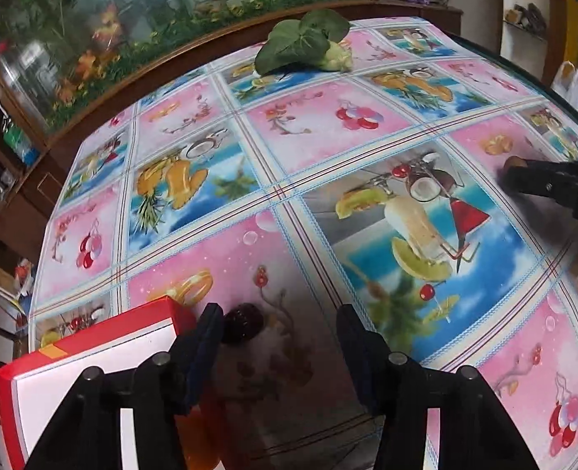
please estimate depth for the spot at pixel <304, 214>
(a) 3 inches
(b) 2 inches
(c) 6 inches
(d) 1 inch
c
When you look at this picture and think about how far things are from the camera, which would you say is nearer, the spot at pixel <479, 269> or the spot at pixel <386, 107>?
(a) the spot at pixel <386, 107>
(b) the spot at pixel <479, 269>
b
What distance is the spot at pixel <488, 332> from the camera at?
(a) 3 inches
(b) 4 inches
b
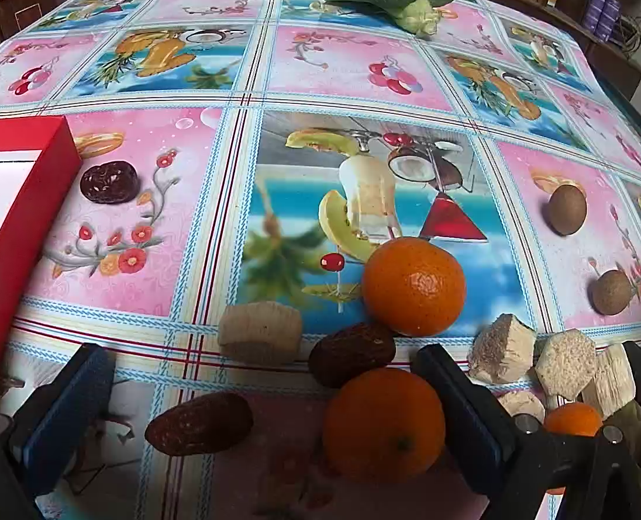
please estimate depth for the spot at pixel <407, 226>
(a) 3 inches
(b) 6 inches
b
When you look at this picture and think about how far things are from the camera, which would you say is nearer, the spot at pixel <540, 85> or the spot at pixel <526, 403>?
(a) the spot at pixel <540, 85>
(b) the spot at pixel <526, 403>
b
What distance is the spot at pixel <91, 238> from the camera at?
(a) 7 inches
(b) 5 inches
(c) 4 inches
b
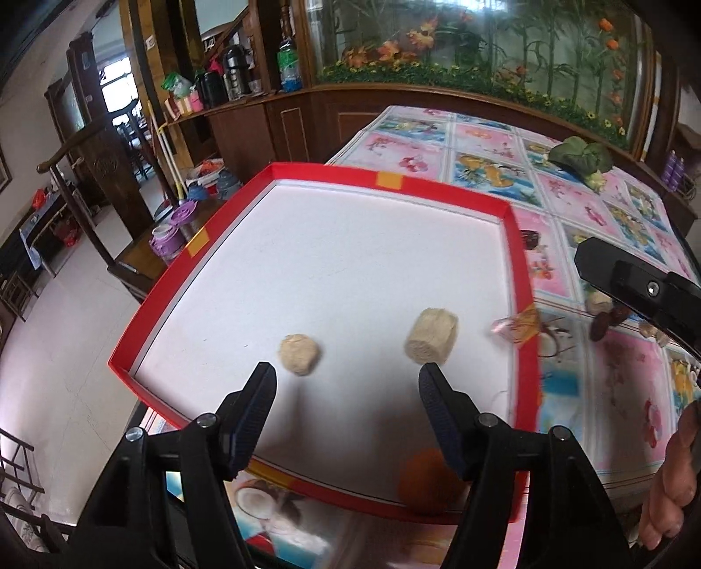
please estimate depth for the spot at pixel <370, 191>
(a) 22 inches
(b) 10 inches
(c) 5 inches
b
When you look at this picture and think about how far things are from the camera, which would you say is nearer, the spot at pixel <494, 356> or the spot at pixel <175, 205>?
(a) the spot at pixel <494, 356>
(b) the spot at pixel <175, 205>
a
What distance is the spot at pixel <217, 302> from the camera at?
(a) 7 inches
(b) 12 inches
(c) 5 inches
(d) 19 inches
a
